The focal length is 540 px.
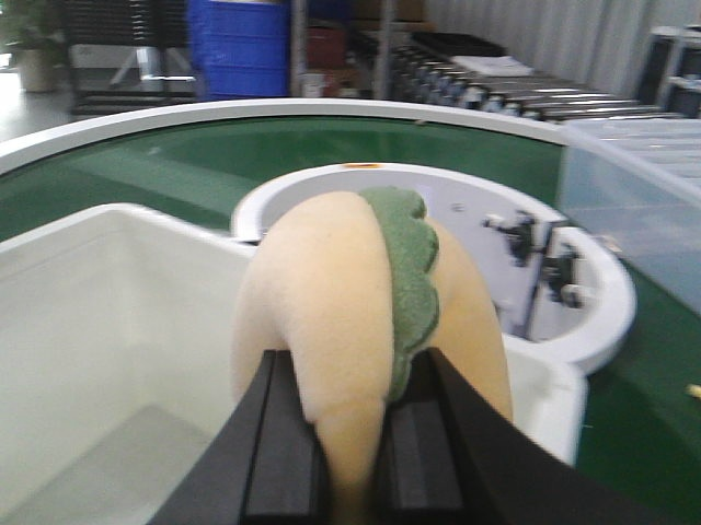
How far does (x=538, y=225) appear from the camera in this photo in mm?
969

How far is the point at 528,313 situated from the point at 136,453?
74.7cm

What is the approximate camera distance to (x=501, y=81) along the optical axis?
236.4cm

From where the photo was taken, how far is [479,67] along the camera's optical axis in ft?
8.338

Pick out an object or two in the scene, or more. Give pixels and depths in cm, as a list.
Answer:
- tan plush toy (328,305): 10.5 cm
- white central hub (459,208): 111.3 cm

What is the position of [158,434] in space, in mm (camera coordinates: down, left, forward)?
(179, 181, 513)

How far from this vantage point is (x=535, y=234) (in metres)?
0.976

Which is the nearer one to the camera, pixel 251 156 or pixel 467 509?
pixel 467 509

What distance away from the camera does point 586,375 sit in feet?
2.096

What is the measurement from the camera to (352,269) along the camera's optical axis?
110 mm

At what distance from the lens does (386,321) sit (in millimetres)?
102

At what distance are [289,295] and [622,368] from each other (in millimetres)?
673

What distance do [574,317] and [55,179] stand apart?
0.977 meters

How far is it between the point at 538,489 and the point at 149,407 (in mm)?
519

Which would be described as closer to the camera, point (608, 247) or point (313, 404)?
point (313, 404)

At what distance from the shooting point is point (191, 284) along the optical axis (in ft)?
1.476

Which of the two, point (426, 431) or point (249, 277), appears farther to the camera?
point (249, 277)

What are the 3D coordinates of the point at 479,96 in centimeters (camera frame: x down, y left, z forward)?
(-61.5, -52.8, 222.9)
